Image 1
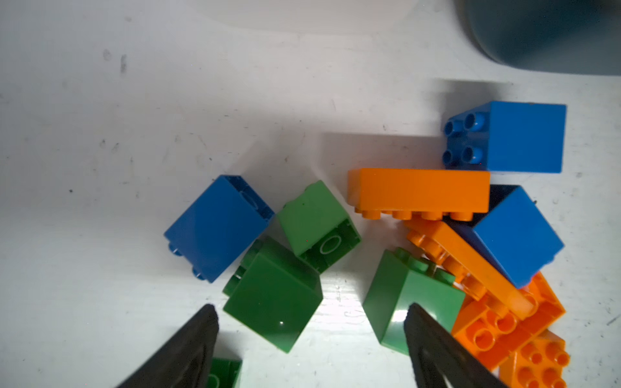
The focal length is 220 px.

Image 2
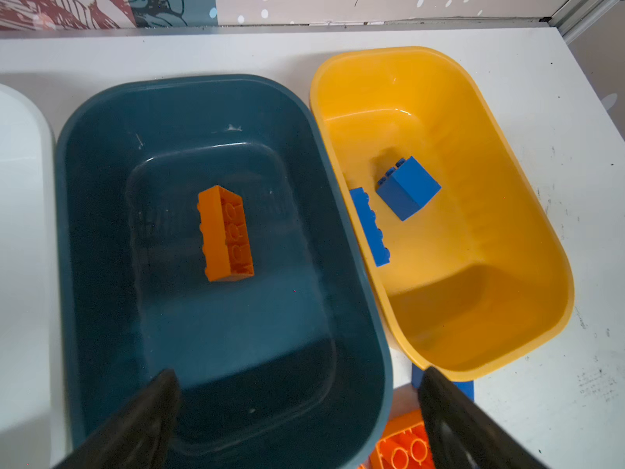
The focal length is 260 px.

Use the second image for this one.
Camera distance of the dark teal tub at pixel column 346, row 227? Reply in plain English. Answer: Along the camera's viewing axis, the dark teal tub at pixel column 346, row 227 is 17.7 cm out.
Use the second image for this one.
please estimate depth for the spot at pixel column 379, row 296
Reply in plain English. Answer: The spot at pixel column 379, row 296 is at a depth of 17.0 cm.
